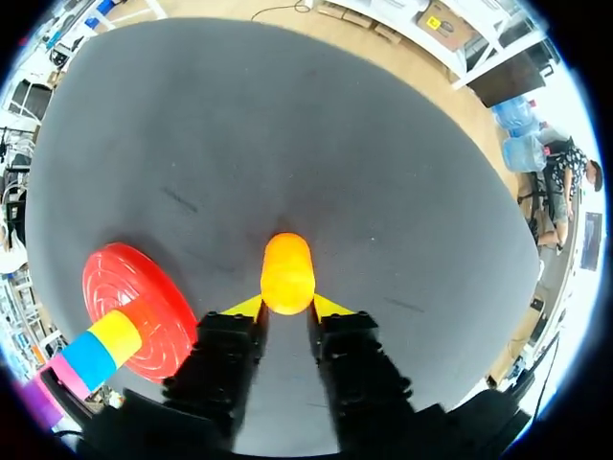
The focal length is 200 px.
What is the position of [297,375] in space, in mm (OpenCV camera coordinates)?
(3, 159, 170)

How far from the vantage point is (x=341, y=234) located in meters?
0.156

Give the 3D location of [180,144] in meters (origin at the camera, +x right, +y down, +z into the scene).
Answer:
(-0.098, -0.068, 0.144)

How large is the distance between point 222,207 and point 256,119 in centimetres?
7.5

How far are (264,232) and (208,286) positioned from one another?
70mm

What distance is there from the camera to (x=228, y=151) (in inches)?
5.78

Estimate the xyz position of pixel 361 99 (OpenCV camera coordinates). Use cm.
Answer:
(5.8, -10.8, 14.4)

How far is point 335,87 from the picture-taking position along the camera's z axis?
0.468 feet

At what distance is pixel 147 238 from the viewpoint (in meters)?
0.152

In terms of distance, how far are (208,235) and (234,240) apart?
0.074 ft

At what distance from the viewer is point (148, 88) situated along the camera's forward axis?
0.445 feet

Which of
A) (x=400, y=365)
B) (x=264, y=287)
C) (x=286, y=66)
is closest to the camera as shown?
(x=264, y=287)

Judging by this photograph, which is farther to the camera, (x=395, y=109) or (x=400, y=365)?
(x=400, y=365)

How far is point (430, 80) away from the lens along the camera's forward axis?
141 millimetres

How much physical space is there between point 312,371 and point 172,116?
284 mm

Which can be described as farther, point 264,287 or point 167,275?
point 167,275

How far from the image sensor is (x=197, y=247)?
0.154 m

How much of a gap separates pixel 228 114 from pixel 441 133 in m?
0.200

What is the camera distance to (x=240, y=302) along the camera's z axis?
0.160 metres

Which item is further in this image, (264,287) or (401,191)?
(401,191)

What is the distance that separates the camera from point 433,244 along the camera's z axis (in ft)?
0.521

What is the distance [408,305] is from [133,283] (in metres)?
0.257

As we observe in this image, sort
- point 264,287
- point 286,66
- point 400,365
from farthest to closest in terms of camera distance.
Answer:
point 400,365 > point 286,66 > point 264,287
